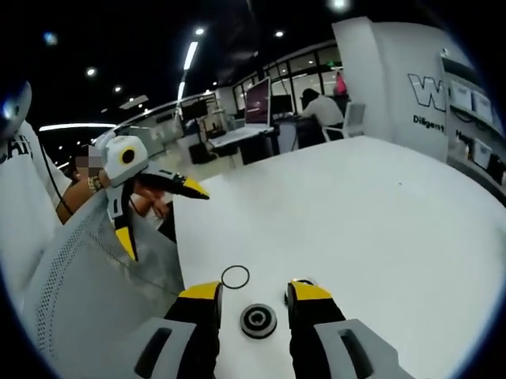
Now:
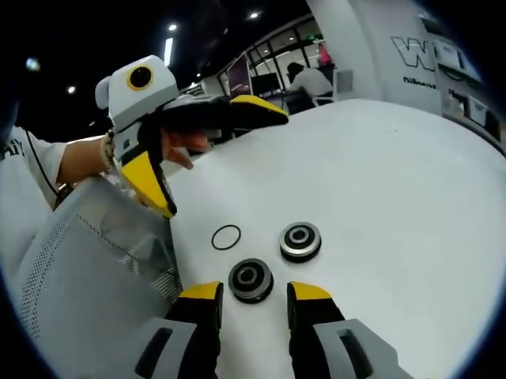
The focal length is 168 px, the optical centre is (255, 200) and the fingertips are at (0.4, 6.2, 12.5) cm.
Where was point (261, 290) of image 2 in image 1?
[268, 330]
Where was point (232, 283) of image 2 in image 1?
[242, 321]
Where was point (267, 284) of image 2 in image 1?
[273, 325]
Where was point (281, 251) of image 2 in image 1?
[284, 298]
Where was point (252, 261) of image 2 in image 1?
[261, 306]
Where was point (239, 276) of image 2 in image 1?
[249, 318]
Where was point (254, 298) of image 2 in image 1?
[262, 335]
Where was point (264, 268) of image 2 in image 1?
[271, 312]
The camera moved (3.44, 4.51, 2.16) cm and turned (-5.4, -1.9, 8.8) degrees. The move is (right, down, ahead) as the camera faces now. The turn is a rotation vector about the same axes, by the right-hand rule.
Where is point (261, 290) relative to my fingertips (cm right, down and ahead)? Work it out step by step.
In image 1: (268, 330)
Lens distortion: too large to triangulate
Estimated depth ~ 13.1 cm
Right of the camera ~ 0.5 cm
Down from the camera ~ 7.9 cm
From the fingertips = (right, down, depth) - fingertips = (0.5, 7.9, 13.1) - (0.4, 6.2, 12.5) = (0.1, 1.7, 0.6) cm
Between the fingers? maybe
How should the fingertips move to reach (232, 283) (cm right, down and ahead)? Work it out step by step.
In image 1: (242, 321)
Lens distortion: too large to triangulate
Estimated depth ~ 14.4 cm
Right of the camera ~ -2.2 cm
Down from the camera ~ 7.8 cm
From the fingertips = (right, down, depth) - fingertips = (-2.2, 7.8, 14.4) - (0.4, 6.2, 12.5) = (-2.6, 1.6, 1.9) cm
Between the fingers? no
